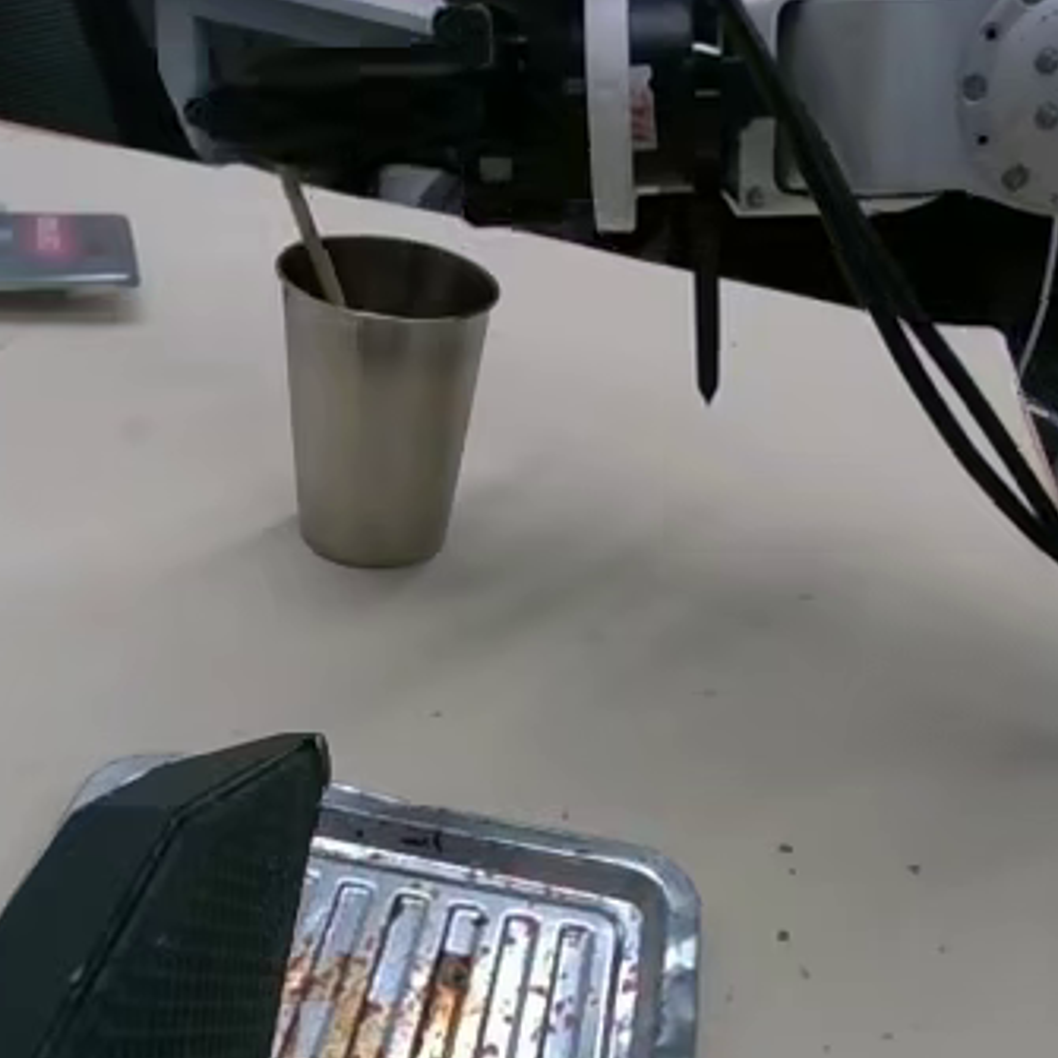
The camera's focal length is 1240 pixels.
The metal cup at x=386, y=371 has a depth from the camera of 343 millimetres.
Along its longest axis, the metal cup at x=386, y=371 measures 100 millimetres.
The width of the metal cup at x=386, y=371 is 51 millimetres.
